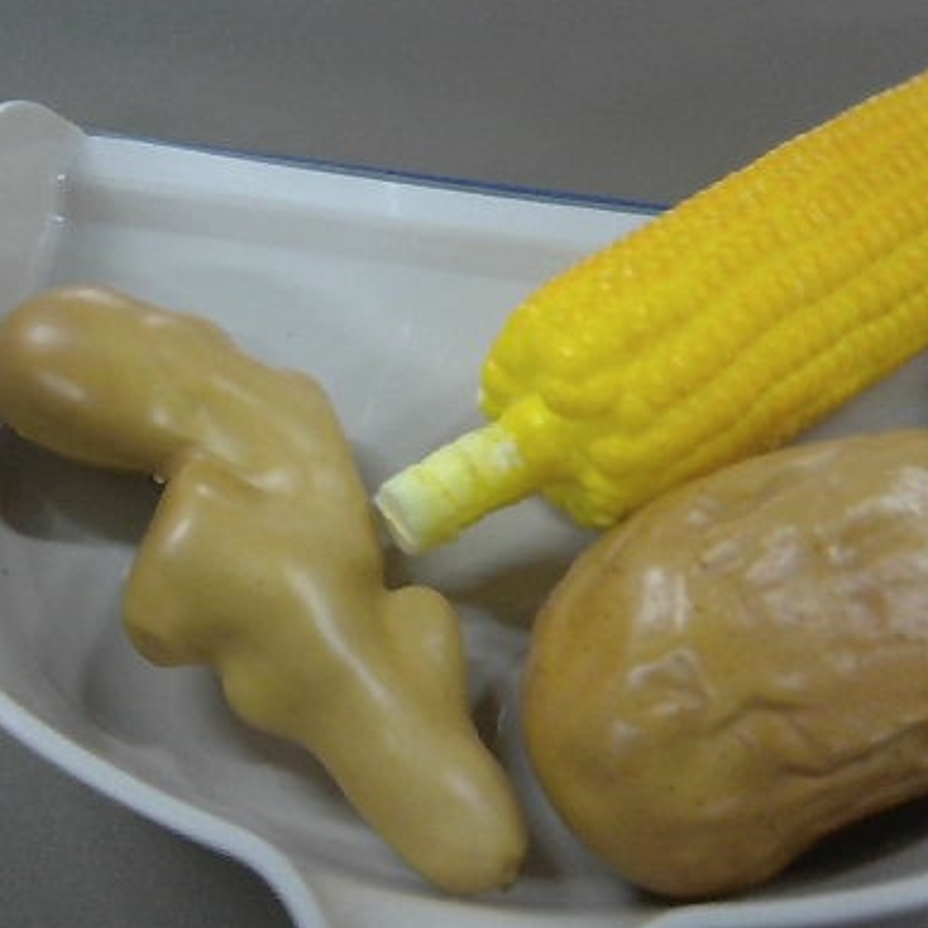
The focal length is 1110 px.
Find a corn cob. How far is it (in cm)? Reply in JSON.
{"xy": [682, 352], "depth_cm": 18.6}
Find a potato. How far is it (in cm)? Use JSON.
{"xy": [809, 639], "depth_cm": 15.2}
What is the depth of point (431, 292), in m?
0.252
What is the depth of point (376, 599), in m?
0.183
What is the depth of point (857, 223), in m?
0.197
